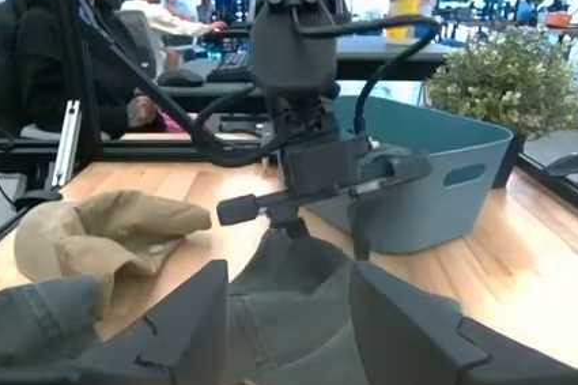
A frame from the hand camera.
Current distance from fingertips to the grey hat at pixel 293,353? -> 255 mm
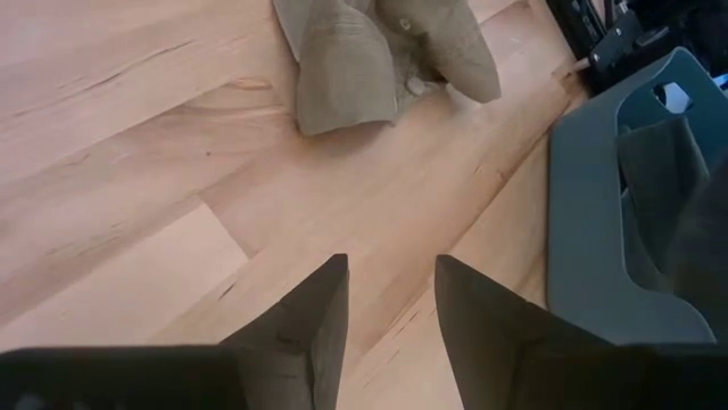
Current distance from fingertips to the tan hat? -> 159 mm
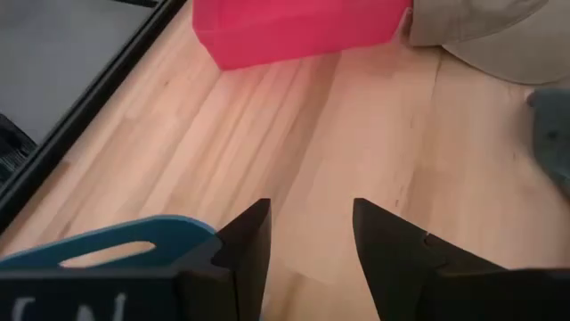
Current distance from fingertips to the beige hat? -> 366 mm
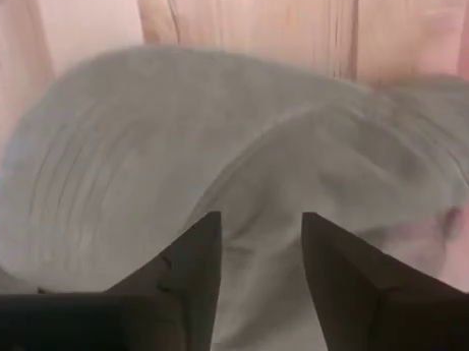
Current distance from fingertips to the pale beige hat at pixel 176,132? -> 59 mm
